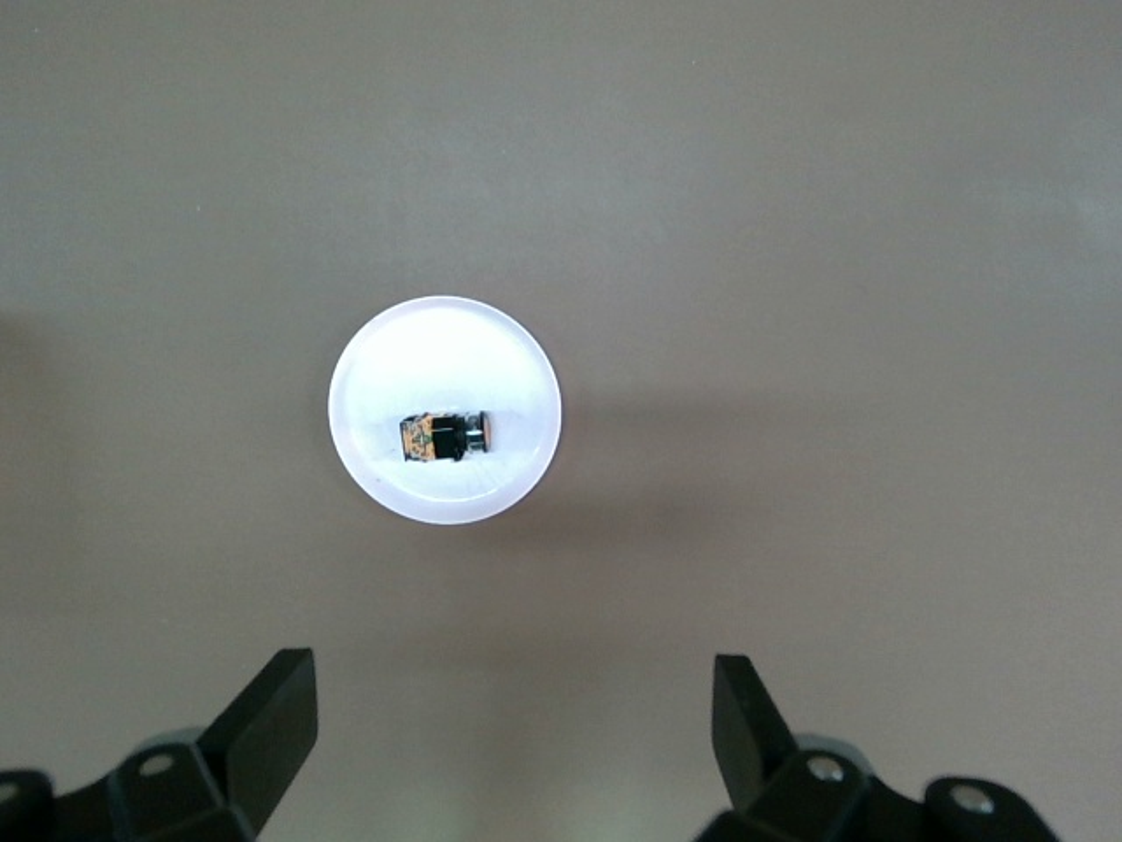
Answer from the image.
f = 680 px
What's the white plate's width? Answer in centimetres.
Somewhere near 18.5 centimetres.

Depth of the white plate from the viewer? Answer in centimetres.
It's 55.0 centimetres away.

